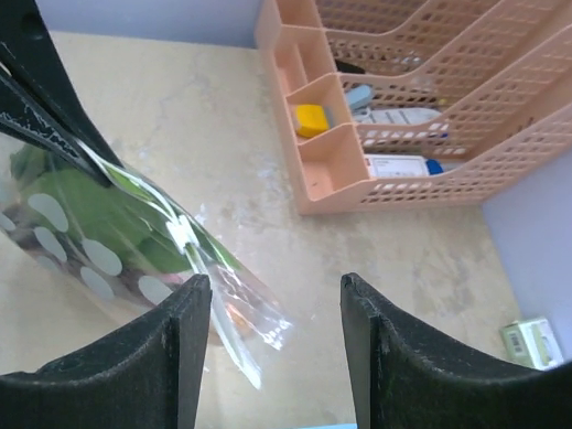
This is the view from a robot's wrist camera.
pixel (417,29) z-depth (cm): 66
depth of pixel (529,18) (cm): 57
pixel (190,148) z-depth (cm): 56
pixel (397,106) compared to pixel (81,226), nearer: pixel (81,226)
